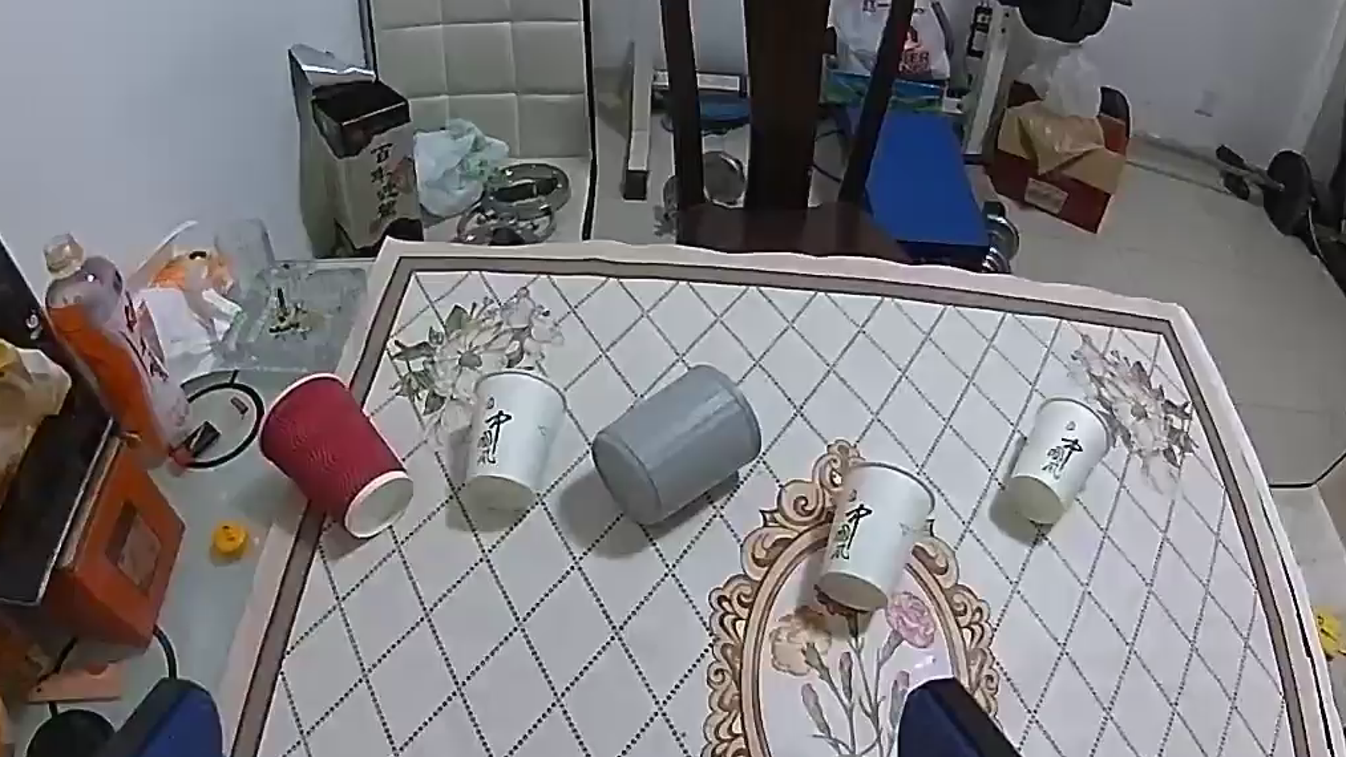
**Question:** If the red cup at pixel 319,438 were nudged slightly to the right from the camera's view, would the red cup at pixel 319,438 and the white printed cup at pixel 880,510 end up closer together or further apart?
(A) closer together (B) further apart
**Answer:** (A) closer together

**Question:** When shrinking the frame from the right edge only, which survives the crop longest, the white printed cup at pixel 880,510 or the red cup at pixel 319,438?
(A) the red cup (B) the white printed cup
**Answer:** (A) the red cup

